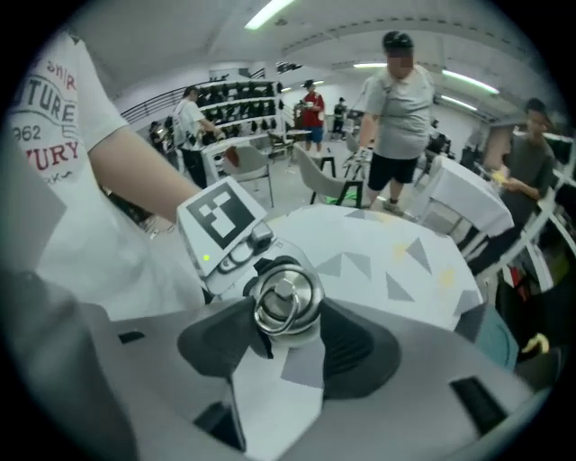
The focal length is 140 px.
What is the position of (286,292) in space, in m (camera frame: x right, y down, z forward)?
(-0.002, 0.040, 0.084)

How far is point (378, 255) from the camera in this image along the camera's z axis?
0.848ft

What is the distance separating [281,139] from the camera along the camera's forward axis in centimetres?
255.2

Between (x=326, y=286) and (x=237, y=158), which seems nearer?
(x=326, y=286)

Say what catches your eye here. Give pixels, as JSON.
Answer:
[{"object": "steel ring", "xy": [281, 302]}]

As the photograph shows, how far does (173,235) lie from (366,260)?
6.930 ft

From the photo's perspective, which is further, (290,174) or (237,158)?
(290,174)

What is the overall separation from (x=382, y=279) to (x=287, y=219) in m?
0.27

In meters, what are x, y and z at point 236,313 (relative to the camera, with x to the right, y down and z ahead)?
(-0.034, 0.052, 0.074)

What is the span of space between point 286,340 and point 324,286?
14.0 cm

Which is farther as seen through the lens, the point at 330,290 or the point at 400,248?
the point at 400,248

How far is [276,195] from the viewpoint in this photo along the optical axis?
1.91m

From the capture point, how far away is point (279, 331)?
7.8cm

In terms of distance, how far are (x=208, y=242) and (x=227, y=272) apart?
0.131 feet

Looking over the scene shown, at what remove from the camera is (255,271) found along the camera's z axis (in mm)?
153

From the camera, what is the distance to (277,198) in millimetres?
1853

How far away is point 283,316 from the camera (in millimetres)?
84

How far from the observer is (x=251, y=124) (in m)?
2.41
